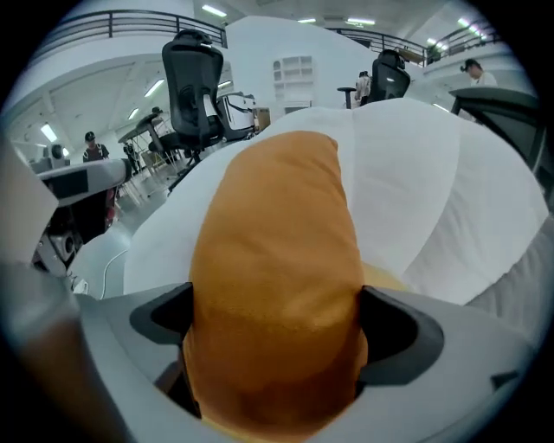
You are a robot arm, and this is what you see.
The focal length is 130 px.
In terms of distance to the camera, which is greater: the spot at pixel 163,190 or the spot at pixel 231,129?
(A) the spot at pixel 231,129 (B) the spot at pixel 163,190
(A)
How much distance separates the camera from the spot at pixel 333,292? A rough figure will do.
0.1 metres
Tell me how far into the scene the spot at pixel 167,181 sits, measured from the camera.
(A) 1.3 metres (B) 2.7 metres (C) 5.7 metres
(A)
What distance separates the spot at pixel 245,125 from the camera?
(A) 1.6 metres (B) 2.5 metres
(B)
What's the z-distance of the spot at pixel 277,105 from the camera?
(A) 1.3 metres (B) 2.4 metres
(B)
